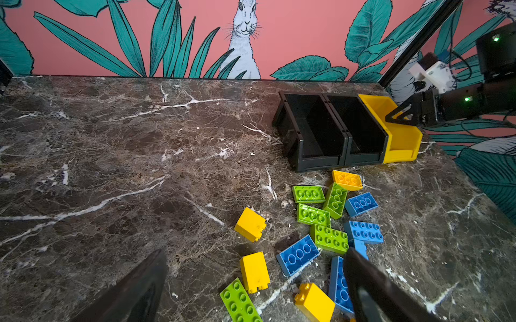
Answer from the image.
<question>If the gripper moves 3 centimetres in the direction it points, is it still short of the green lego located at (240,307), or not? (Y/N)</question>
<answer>Y</answer>
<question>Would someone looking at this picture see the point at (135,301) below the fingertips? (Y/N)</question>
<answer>Y</answer>
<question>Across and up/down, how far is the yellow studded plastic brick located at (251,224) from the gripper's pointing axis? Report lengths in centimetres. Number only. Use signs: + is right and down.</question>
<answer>[0.1, 13.6]</answer>
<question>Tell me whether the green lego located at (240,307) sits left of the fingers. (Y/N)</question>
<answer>Y</answer>
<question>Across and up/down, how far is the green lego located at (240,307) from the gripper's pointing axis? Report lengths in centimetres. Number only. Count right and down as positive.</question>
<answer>[-1.4, 19.7]</answer>
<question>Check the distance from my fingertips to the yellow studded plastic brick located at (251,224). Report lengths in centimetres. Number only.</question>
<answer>20.5</answer>
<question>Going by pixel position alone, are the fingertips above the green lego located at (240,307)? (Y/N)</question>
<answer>Y</answer>
